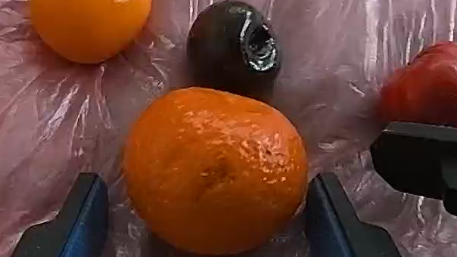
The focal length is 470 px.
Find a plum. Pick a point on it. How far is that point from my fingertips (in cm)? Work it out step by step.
Where the fingertips would meet: pixel (201, 185), depth ≈ 13.1 cm
Plum: pixel (233, 50), depth ≈ 12.4 cm
Ahead = object depth − fingertip depth = 12.4 − 13.1 = -0.7 cm
Right of the fingertips ≈ 0.9 cm
Down from the fingertips ≈ -3.9 cm
Straight-line distance = √(ahead² + right² + down²) = √((-0.7)² + 0.9² + (-3.9)²) = 4.1 cm
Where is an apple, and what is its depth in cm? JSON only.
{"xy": [432, 95], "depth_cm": 11.1}
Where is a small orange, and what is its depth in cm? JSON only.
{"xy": [89, 1], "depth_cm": 12.6}
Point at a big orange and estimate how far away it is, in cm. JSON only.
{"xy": [214, 171], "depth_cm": 9.5}
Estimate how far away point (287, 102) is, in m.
0.134
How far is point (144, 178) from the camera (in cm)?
9.9
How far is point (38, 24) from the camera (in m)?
0.129
